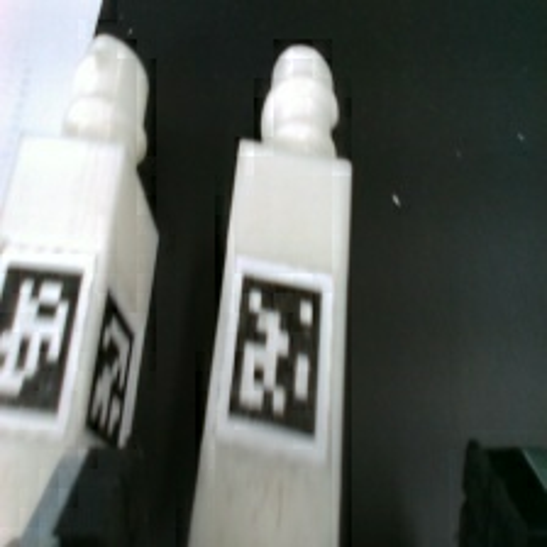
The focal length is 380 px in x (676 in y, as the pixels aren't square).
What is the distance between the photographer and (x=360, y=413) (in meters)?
0.115

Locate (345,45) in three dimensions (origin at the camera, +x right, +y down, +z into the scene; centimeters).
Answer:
(2.7, -4.9, 15.1)

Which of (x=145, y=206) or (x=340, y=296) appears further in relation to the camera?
(x=145, y=206)

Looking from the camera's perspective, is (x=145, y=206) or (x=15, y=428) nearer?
(x=15, y=428)

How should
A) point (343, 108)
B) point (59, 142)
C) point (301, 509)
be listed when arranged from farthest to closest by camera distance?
1. point (343, 108)
2. point (59, 142)
3. point (301, 509)

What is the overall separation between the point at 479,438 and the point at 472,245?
1.43 inches

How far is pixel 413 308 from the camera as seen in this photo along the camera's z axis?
0.405 feet

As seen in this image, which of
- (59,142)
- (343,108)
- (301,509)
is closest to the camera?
(301,509)

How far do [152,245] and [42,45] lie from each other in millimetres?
74

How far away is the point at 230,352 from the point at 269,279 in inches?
0.54

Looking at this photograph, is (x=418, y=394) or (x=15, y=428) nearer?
(x=15, y=428)

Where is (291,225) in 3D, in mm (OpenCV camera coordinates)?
(4, -6, 97)

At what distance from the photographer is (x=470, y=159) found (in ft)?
0.451

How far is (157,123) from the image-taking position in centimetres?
14.1

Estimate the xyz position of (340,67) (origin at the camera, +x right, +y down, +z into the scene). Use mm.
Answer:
(24, -44, 148)

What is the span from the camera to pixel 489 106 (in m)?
0.143

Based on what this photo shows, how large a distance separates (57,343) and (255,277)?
1.82 inches

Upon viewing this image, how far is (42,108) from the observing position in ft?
0.470

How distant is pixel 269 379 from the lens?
0.087 metres

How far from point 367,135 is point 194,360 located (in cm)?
7.6

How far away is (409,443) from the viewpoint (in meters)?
0.113

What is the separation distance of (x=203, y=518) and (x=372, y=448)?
5.4cm

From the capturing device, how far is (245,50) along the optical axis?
0.150 meters
